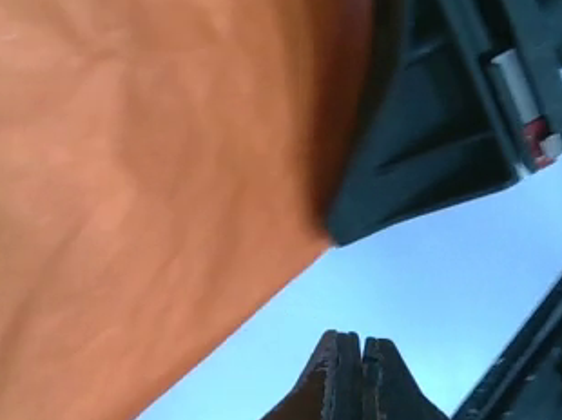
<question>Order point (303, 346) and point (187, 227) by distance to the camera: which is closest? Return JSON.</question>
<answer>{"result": "point (187, 227)"}</answer>
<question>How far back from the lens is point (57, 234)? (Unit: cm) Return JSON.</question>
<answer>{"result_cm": 22.6}</answer>
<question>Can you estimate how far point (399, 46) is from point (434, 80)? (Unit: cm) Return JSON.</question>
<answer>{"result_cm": 1.9}</answer>
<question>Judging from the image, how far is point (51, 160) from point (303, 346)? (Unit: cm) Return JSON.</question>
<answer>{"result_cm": 12.9}</answer>
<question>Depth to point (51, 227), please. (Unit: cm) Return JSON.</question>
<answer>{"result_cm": 22.5}</answer>
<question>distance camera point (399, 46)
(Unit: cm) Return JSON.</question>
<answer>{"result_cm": 24.5}</answer>
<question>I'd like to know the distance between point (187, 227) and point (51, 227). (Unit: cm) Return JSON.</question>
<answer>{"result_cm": 4.7}</answer>
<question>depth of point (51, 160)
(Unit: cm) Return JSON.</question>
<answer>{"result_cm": 22.3}</answer>
